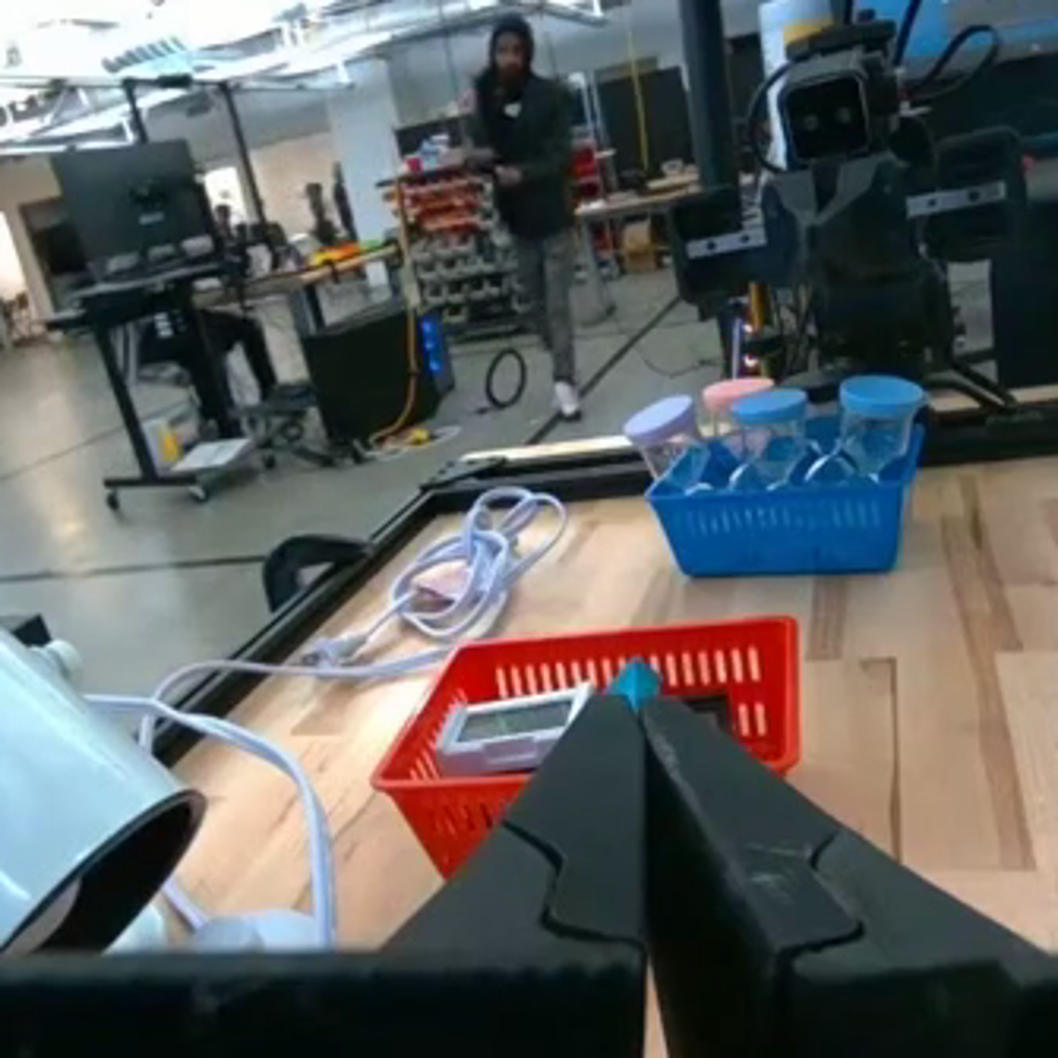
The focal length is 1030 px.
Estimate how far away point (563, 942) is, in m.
0.059
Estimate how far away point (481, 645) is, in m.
0.458
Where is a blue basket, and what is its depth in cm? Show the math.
Position in the image: (806, 529)
Edges: (676, 557), (909, 497)
Size in the image = √((909 - 676)² + (557 - 497)²) = 241 px
Actual size ≈ 13.9 cm
Distance = focal length · actual size / size in the image = 1030 · 13.9 / 241 = 59.4 cm
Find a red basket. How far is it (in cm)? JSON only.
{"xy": [727, 658], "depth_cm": 43.3}
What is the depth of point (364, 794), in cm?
47.6
